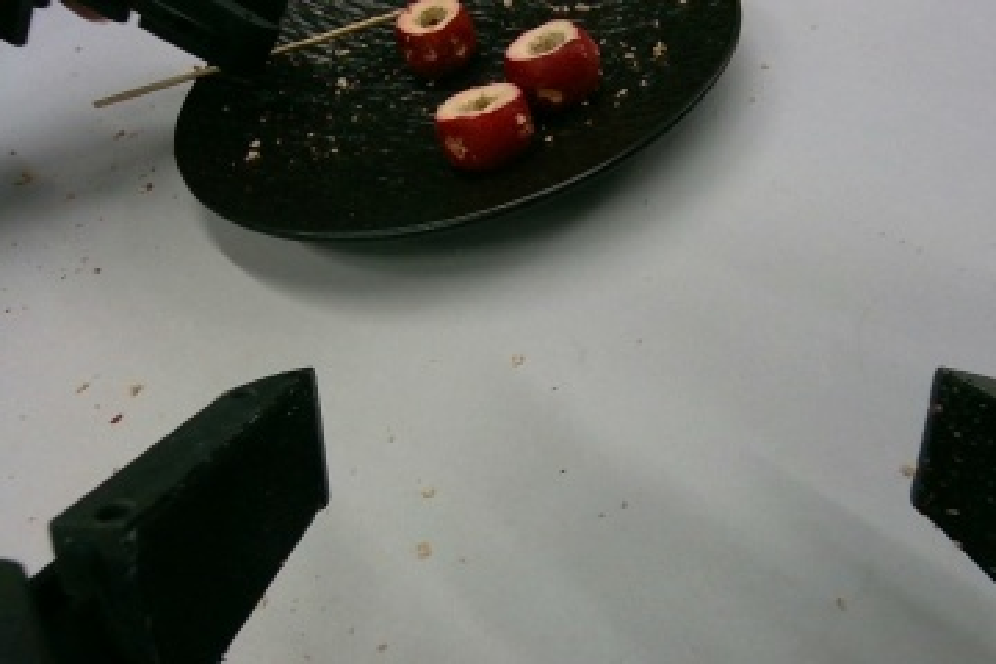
Pick the cored red fruit at (x=485, y=125) as your reference: is the black textured plate at (x=308, y=159) to the left or to the right in the frame? left
Horizontal direction for moving the cored red fruit at (x=485, y=125) to the thin wooden skewer at (x=280, y=48)? (left/right) left
Is the cored red fruit at (x=485, y=125) narrower than 0.4 in or not? No
The direction from the thin wooden skewer at (x=280, y=48) to the black textured plate at (x=308, y=159) in the image: down or up? down
Versus the thin wooden skewer at (x=280, y=48), is the cored red fruit at (x=485, y=125) closer or farther in camera depth? closer
